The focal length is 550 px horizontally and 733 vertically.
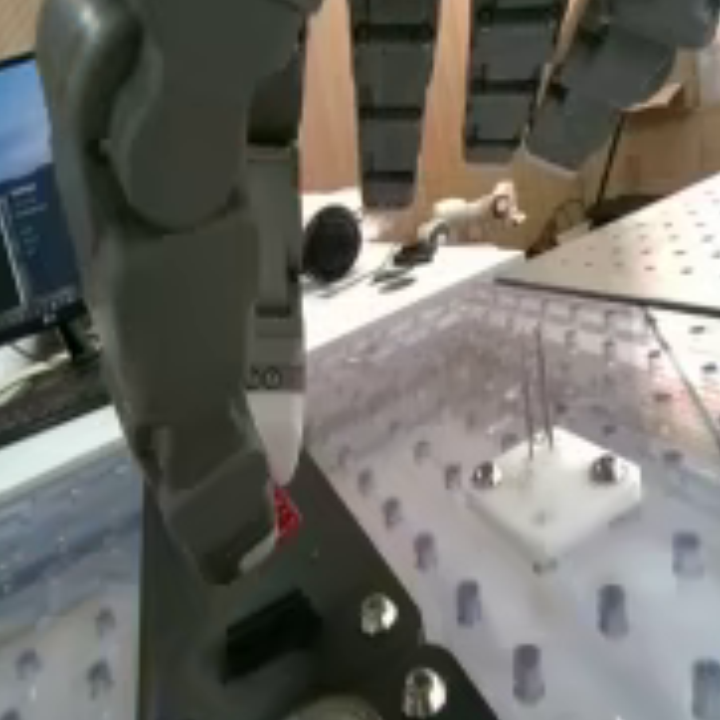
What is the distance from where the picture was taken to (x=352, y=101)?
255.1cm

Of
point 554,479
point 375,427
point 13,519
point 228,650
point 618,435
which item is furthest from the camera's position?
point 13,519

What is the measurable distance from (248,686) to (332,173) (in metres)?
2.52

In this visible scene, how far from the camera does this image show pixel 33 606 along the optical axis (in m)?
0.21

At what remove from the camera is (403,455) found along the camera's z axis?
0.22 metres

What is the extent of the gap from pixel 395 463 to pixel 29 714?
13.4 cm

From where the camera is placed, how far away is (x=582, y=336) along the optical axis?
0.885 ft

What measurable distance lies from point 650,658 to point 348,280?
0.86 metres

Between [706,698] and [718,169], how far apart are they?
2947 millimetres

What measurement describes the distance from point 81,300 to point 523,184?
2.68m

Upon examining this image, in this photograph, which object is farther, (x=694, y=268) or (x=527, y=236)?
(x=527, y=236)

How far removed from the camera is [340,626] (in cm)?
13.7

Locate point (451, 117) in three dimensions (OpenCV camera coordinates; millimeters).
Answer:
(475, -947, 2818)

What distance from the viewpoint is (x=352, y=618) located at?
0.14 m

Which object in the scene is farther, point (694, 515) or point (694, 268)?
point (694, 268)

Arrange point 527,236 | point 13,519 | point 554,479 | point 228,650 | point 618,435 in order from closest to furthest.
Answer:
point 228,650 → point 554,479 → point 618,435 → point 13,519 → point 527,236

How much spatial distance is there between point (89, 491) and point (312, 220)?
0.73 meters

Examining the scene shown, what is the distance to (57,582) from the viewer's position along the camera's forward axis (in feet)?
0.72

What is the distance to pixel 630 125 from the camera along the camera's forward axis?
285.9 cm

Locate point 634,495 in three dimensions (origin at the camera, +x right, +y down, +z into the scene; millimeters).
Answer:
(78, 29, 154)

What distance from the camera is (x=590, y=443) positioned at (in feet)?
0.61

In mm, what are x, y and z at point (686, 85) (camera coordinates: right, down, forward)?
(1544, -979, 2557)

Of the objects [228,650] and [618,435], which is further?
[618,435]
